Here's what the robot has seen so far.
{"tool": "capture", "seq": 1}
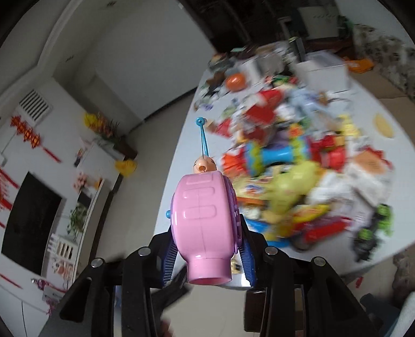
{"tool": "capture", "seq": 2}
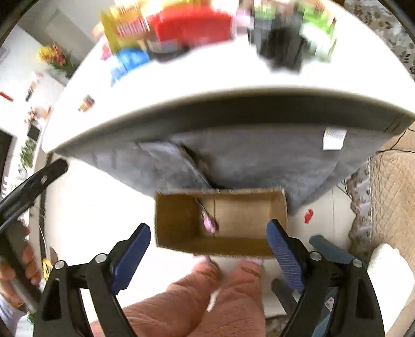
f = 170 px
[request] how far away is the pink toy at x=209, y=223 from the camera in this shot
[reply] About 29.4 inches.
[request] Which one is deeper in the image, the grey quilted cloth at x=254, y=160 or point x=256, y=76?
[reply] The grey quilted cloth at x=254, y=160, I'd say.
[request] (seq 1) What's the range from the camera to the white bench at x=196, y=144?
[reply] Estimated at 24.2 inches.
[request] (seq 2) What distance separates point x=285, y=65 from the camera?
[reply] Somewhere near 4.3 inches.
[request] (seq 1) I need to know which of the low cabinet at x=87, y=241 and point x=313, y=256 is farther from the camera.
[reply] I think the low cabinet at x=87, y=241.
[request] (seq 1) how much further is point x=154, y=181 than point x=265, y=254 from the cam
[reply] Roughly 76.6 inches farther from the camera.
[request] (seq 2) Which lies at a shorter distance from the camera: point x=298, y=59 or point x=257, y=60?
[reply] Closer: point x=298, y=59
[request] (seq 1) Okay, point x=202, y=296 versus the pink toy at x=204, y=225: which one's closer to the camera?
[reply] The pink toy at x=204, y=225 is nearer.
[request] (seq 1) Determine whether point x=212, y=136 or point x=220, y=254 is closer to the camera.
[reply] The closer one is point x=220, y=254.
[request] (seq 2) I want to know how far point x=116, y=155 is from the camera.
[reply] 12.4 inches from the camera.
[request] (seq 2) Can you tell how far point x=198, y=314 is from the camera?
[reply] 14.1 inches, roughly.
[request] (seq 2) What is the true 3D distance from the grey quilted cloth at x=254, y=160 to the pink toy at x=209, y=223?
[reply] About 20.1 inches apart.
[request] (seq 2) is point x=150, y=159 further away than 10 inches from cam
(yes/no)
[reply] Yes.
